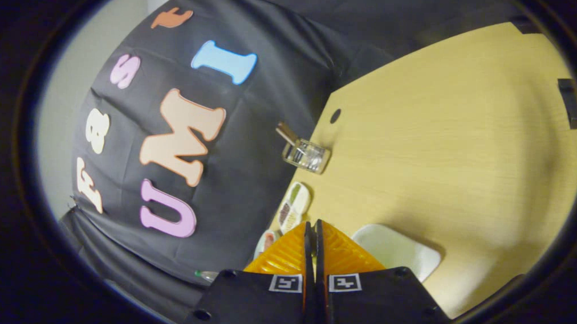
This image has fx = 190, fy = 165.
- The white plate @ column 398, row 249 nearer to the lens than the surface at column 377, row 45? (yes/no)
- yes
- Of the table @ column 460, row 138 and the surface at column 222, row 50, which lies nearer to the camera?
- the table @ column 460, row 138
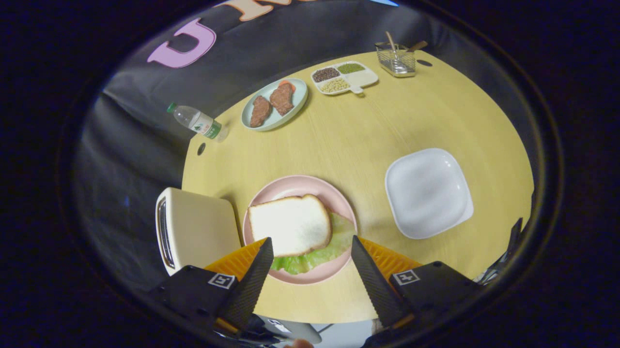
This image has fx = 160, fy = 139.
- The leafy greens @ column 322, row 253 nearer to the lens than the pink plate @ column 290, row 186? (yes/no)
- yes
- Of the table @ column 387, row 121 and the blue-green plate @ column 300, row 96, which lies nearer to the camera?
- the table
